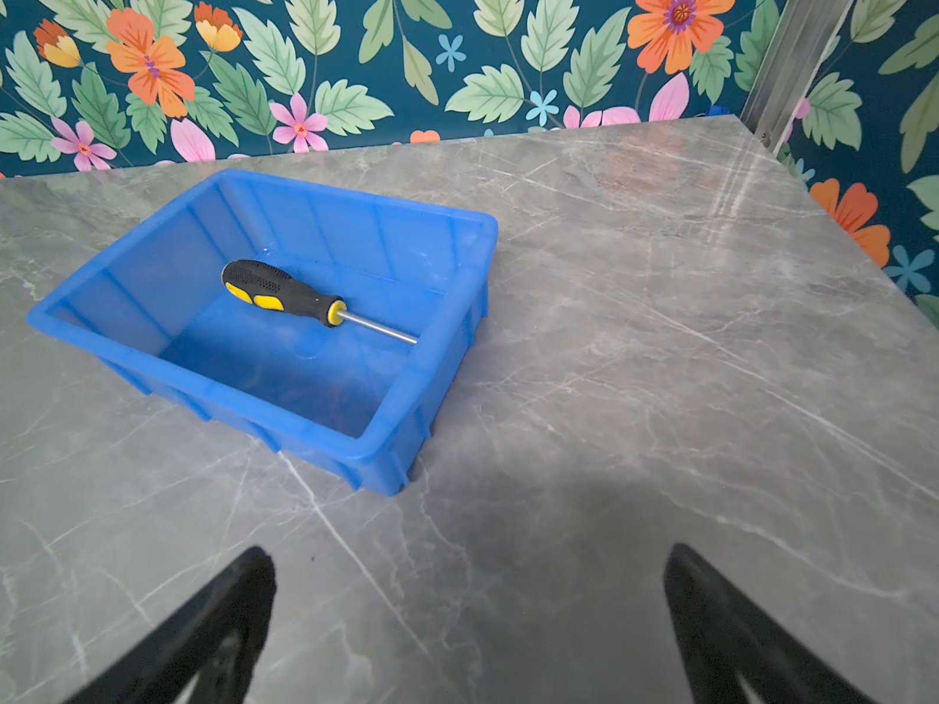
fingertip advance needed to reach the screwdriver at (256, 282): 6.8 inches
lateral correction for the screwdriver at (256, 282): Left
